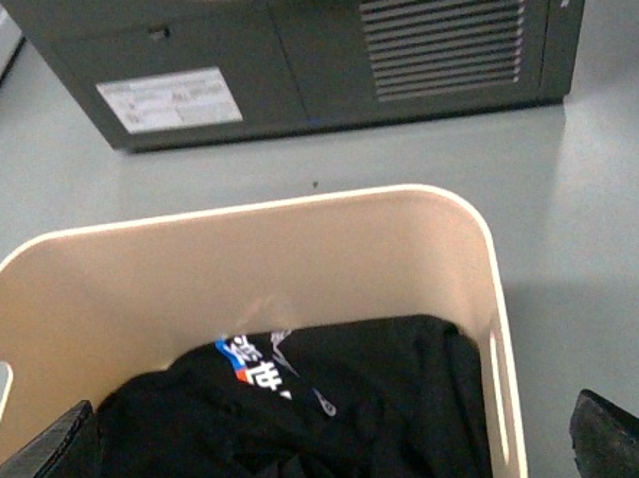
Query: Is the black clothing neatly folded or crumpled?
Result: It looks crumpled.
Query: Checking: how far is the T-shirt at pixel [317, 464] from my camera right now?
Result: Close to 43.3 centimetres.
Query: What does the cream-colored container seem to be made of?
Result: It seems to be made of plastic.
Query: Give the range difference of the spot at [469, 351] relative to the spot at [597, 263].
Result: Roughly -12.7 centimetres.
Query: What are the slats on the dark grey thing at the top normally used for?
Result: Slats like those are normally used as a vent to let air through.
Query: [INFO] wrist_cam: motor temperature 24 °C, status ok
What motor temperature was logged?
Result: The logged motor temperature was 24 °C.
